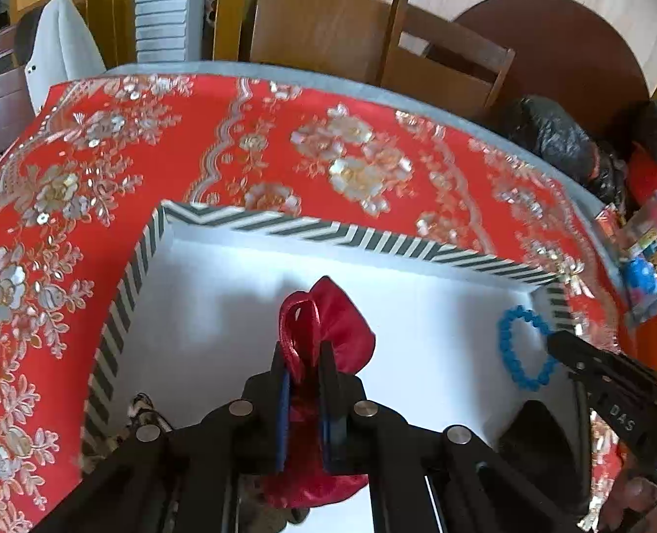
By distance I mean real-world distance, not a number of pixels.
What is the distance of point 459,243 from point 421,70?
0.65 metres

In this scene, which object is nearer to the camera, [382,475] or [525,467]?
[382,475]

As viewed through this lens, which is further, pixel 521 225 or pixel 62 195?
pixel 521 225

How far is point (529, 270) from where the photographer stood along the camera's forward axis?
0.22 metres

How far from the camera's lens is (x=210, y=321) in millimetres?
163

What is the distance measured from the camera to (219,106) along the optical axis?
0.954ft

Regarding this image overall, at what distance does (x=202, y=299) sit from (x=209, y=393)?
0.06 meters

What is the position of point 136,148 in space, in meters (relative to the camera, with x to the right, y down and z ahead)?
(-0.179, -0.114, 0.228)

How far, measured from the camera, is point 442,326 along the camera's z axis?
20.2 cm

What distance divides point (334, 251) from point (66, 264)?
0.634 ft

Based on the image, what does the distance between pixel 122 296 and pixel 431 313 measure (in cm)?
19.5

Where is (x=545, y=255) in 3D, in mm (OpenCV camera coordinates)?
(267, -15, 301)

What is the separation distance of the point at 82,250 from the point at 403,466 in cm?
22.8

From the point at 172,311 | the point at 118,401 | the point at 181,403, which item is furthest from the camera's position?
the point at 172,311

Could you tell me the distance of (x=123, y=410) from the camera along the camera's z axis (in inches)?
4.50

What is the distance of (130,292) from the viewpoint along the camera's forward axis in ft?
0.43

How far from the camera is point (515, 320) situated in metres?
0.23

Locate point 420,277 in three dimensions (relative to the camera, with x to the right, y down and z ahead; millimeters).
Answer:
(69, 8, 218)

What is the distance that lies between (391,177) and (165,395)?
0.27 meters

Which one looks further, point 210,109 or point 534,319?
point 210,109

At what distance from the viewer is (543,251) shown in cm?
30.4

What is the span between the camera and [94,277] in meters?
0.16

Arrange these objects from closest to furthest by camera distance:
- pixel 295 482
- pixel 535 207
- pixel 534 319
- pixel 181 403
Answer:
pixel 295 482 < pixel 181 403 < pixel 534 319 < pixel 535 207
